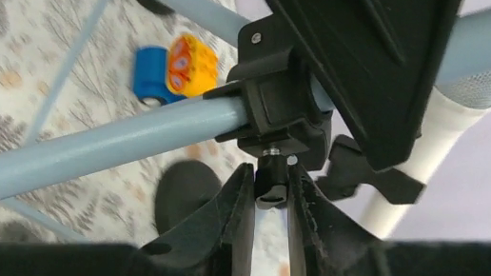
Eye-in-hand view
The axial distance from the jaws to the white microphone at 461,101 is four inches.
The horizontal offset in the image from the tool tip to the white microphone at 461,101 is five inches right.
